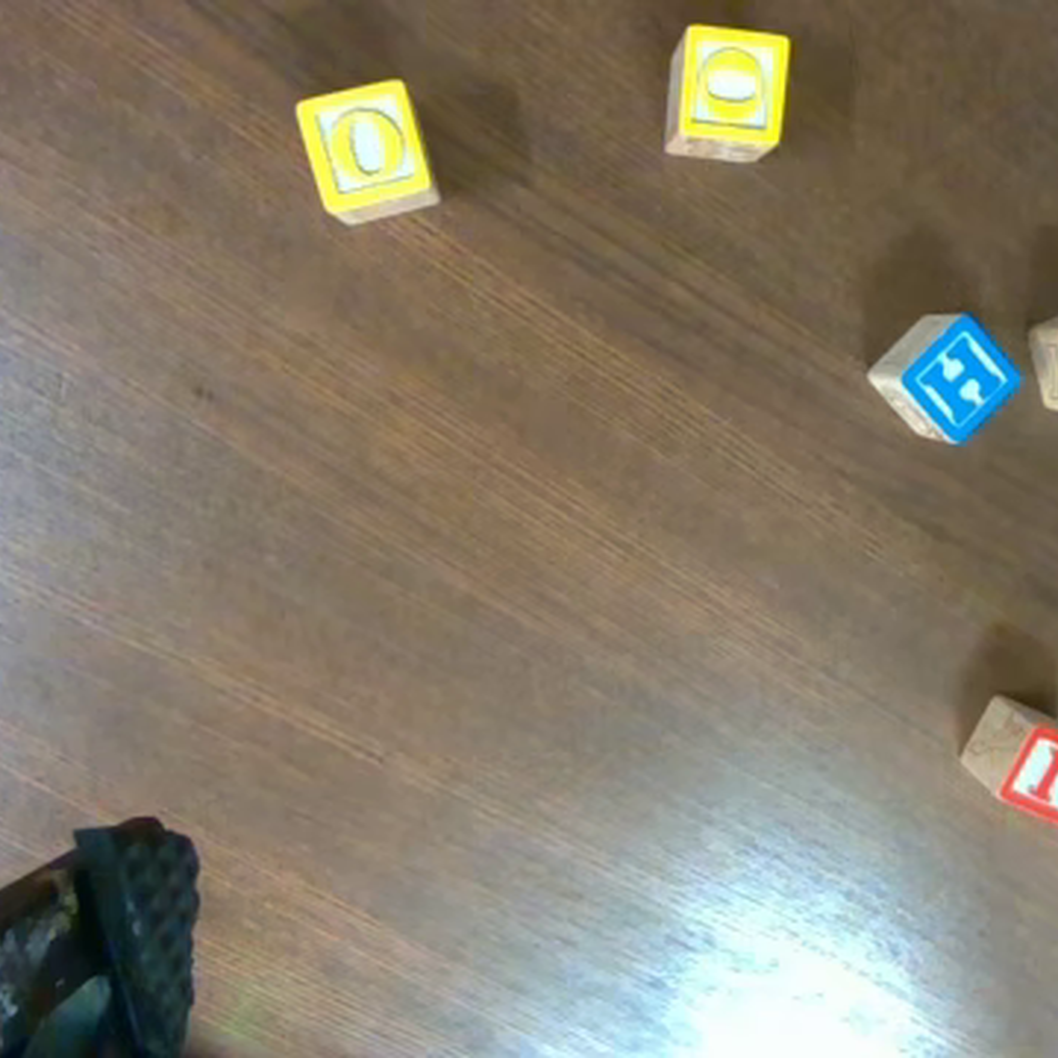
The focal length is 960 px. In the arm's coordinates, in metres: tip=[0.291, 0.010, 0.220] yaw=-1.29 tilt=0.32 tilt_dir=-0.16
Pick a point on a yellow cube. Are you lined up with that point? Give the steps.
Yellow cube: at (730, 60)
Going straight down, the gripper lands at: (565, 515)
Error right in the image ≈ 0.047 m
Error up in the image ≈ 0.136 m
Image right, in the arm's axes = (cos(yaw), sin(yaw)) = (cos(-1.29), sin(-1.29)) = (0.277, -0.961)
Image up, in the arm's axes = (-sin(yaw), cos(yaw)) = (0.961, 0.277)
Move = error right × image right + error up × image up = 0.047 × (0.277, -0.961) + 0.136 × (0.961, 0.277) = (0.144, -0.007) m
New position = tip + move = (0.291, 0.010) + (0.144, -0.007) = (0.435, 0.003) m
Length of the move = √(0.144² + (-0.007)²) = 0.144 m
Lined up (within 0.02 m)? 0.144 ≥ 0.02, so no
